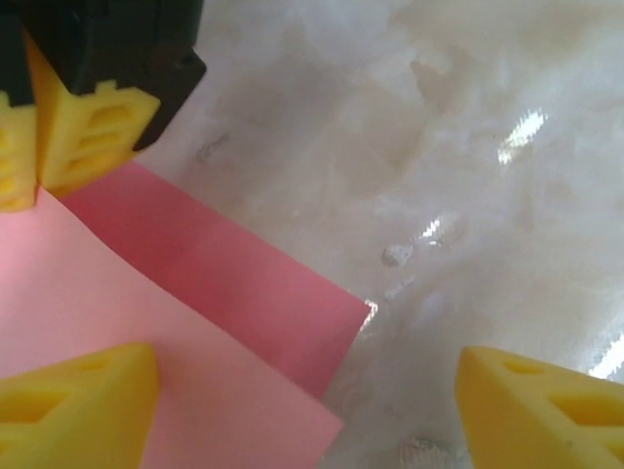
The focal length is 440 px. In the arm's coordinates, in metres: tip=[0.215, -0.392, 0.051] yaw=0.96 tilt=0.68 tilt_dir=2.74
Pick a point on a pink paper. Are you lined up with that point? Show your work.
Pink paper: at (46, 296)
Where the gripper would land if it went straight down: (327, 346)
Gap right in the image ≈ -0.064 m
Gap up in the image ≈ 0.014 m
Image right, in the arm's axes = (cos(yaw), sin(yaw)) = (cos(0.96), sin(0.96)) = (0.574, 0.819)
Image up, in the arm's axes = (-sin(yaw), cos(yaw)) = (-0.819, 0.574)
Move = gap right · image right + gap up · image up = -0.064 · (0.574, 0.819) + 0.014 · (-0.819, 0.574) = (-0.048, -0.044) m
New position = tip + move = (0.215, -0.392) + (-0.048, -0.044) = (0.167, -0.436) m
Distance to move = √((-0.048)² + (-0.044)²) = 0.065 m
Lined up (within 0.02 m)? 0.065 ≥ 0.02, so no
